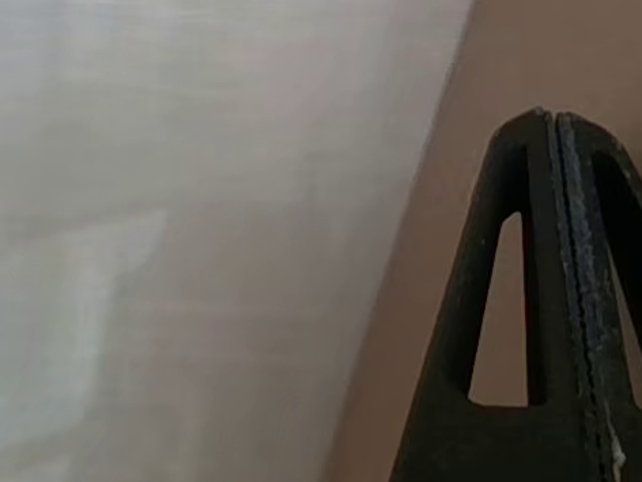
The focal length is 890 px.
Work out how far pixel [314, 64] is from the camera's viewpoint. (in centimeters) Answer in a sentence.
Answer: Seen from the camera, pixel [314, 64] lies at a depth of 18.0 cm.
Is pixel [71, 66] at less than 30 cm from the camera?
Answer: Yes.
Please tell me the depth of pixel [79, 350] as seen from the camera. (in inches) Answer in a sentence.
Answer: From the viewpoint of this photo, pixel [79, 350] is 7.4 in away.
